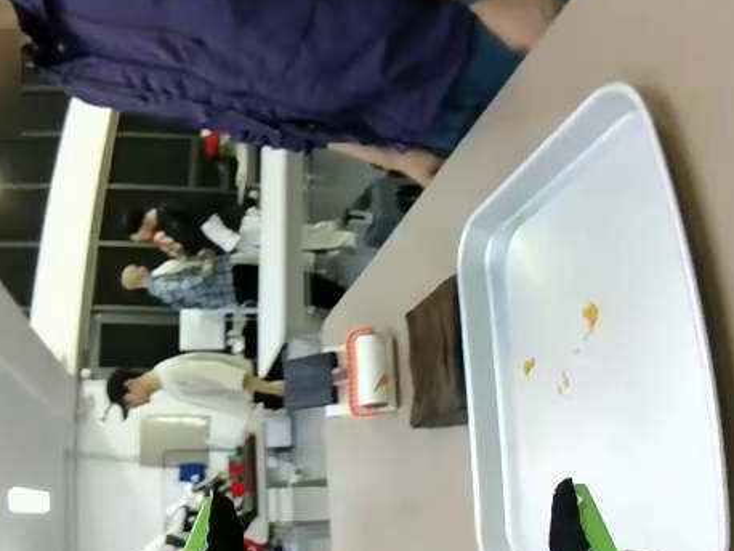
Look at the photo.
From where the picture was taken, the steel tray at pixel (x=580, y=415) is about 43.5 cm away.
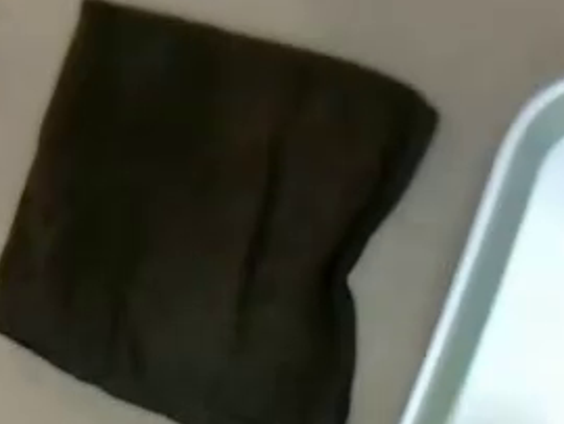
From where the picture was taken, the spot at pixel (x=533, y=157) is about 29.0 cm away.
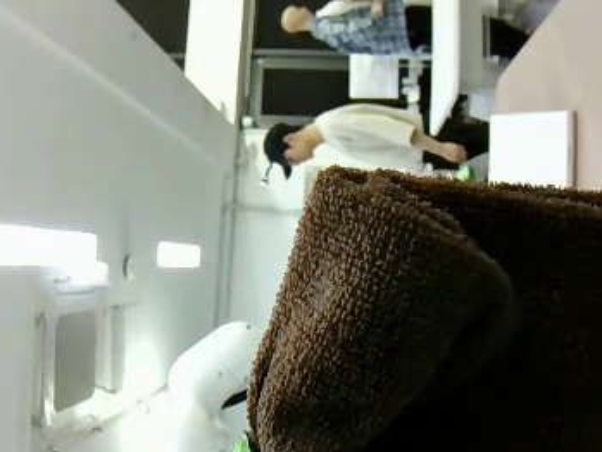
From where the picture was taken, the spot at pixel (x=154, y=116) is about 423.2 cm away.
